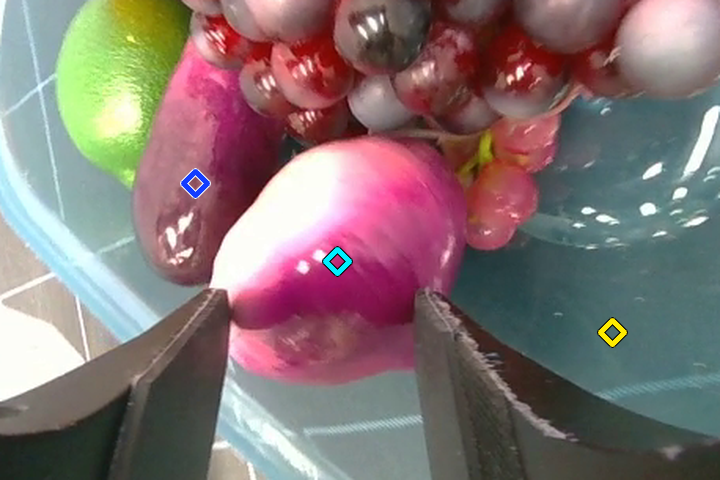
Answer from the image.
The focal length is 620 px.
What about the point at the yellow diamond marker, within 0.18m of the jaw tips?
yes
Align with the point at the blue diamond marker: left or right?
left
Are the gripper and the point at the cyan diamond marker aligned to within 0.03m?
yes
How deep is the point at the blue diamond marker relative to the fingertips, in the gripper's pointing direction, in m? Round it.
0.06
